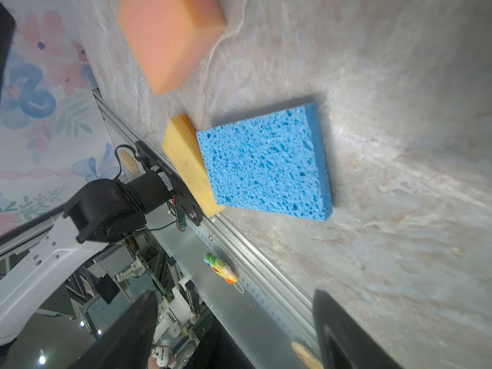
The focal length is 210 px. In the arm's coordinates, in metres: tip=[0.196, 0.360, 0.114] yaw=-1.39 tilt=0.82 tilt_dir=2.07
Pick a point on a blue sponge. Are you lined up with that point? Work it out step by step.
Blue sponge: pixel (263, 154)
Going straight down, the gripper lands at: (321, 203)
Gap right in the picture: about -0.051 m
Gap up in the picture: about 0.014 m
Picture right, in the arm's axes = (cos(yaw), sin(yaw)) = (cos(-1.39), sin(-1.39)) = (0.180, -0.984)
Picture up, in the arm's axes = (-sin(yaw), cos(yaw)) = (0.984, 0.180)
Move = gap right * picture right + gap up * picture up = -0.051 * (0.180, -0.984) + 0.014 * (0.984, 0.180) = (0.005, 0.053) m
Goal = tip + move = (0.196, 0.360) + (0.005, 0.053) = (0.201, 0.413) m
Length of the move = sqrt(0.005^2 + 0.053^2) = 0.053 m
Lined up (within 0.02 m)? 0.053 >= 0.02, so no
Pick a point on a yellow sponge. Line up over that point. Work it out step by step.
Yellow sponge: pixel (181, 149)
Going straight down, the gripper lands at: (321, 203)
Gap right in the picture: about -0.168 m
Gap up in the picture: about -0.029 m (measured in the arm's xy plane; from this camera angle, the point appears above the landing spot)
Picture right, in the arm's axes = (cos(yaw), sin(yaw)) = (cos(-1.39), sin(-1.39)) = (0.180, -0.984)
Picture up, in the arm's axes = (-sin(yaw), cos(yaw)) = (0.984, 0.180)
Move = gap right * picture right + gap up * picture up = -0.168 * (0.180, -0.984) + (-0.029) * (0.984, 0.180) = (-0.059, 0.160) m
Goal = tip + move = (0.196, 0.360) + (-0.059, 0.160) = (0.137, 0.520) m
Length of the move = sqrt((-0.059)^2 + 0.160^2) = 0.171 m
Lined up to begin with (within 0.02 m)? 0.171 >= 0.02, so no
